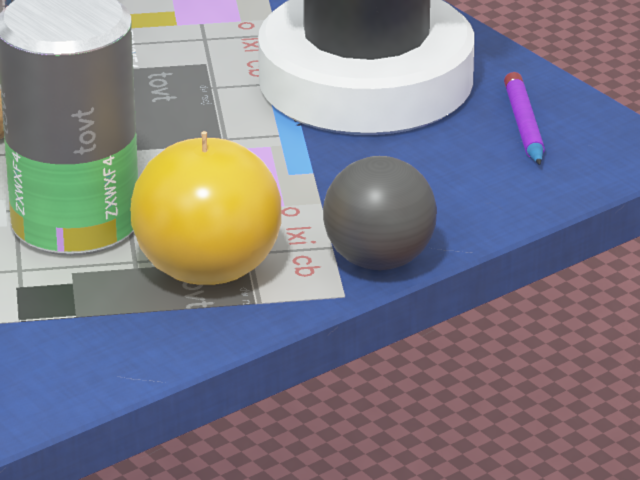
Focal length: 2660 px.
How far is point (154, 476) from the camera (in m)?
2.180
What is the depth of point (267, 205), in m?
1.290
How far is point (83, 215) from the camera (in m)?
1.324
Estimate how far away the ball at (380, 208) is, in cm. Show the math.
Real span ~ 5.6 cm
Endpoints: (380, 156), (380, 269)
Span in the image = 269 - 156 = 113 px
Depth = focal length * real span / span in the image = 2660 * 5.6 / 113 = 131.8 cm
